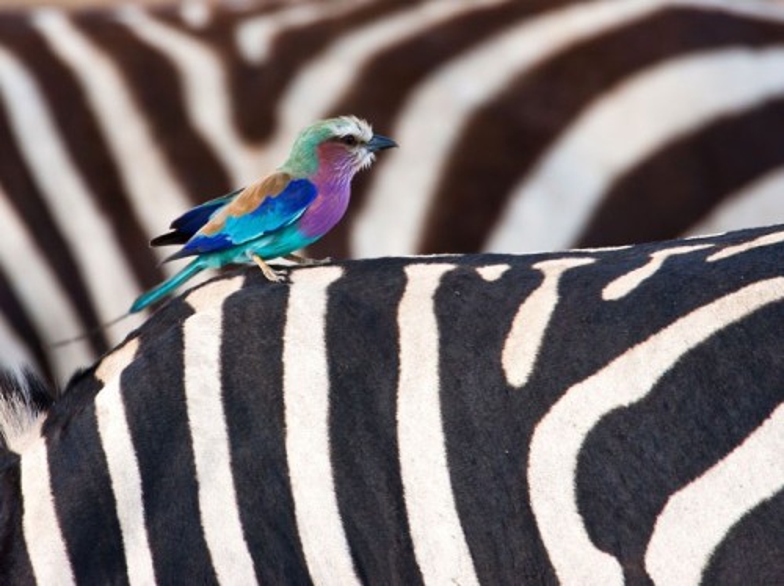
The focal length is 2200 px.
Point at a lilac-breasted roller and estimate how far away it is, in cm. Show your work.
Position in the image: (275, 204)
Edges: (130, 307), (378, 135)
Apparent size = √((378 − 130)² + (307 − 135)²) = 302 px
Actual size ≈ 26.0 cm
Distance = focal length × actual size / apparent size = 2200 × 26.0 / 302 = 189.4 cm
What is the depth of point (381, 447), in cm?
170.0
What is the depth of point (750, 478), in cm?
160.7
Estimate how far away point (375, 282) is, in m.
1.767
